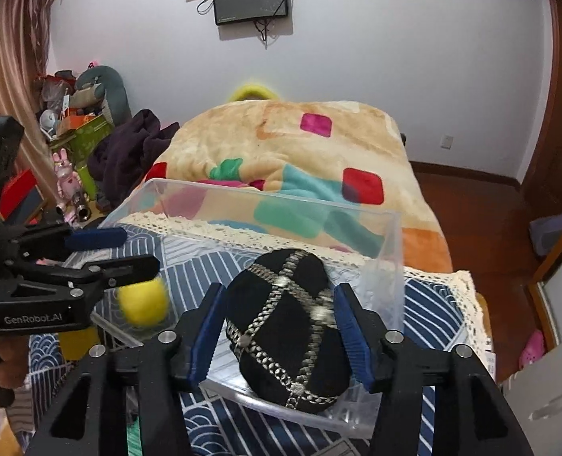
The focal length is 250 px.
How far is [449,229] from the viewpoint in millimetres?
1094

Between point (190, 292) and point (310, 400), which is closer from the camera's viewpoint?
point (310, 400)

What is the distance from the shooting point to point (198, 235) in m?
0.282

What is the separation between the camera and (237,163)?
20.97 inches

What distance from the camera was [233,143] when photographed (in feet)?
1.969

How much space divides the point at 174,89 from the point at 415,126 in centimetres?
152.7

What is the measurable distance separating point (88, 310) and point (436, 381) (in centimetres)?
14.8

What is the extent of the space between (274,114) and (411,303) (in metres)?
0.608

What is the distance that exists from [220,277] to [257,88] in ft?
4.332

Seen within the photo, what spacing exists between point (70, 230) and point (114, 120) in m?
1.595

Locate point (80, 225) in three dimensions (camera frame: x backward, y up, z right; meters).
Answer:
(-0.677, 0.011, -0.725)

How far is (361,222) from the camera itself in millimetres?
198

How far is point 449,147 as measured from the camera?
132.9 centimetres

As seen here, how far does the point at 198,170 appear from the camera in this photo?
57.1 cm

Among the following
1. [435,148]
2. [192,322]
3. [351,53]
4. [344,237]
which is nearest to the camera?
[192,322]

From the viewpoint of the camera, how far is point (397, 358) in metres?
0.065

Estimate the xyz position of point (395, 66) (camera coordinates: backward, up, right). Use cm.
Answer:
(-105.6, 90.6, 64.1)

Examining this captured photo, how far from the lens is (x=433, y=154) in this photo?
1395mm

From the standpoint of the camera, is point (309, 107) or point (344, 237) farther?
point (309, 107)

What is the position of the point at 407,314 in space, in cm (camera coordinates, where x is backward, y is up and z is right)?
(-18.1, -7.3, 10.7)

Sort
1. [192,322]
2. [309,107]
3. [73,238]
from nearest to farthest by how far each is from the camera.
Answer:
1. [192,322]
2. [73,238]
3. [309,107]

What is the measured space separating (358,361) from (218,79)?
5.027 feet

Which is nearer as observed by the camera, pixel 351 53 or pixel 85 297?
pixel 85 297
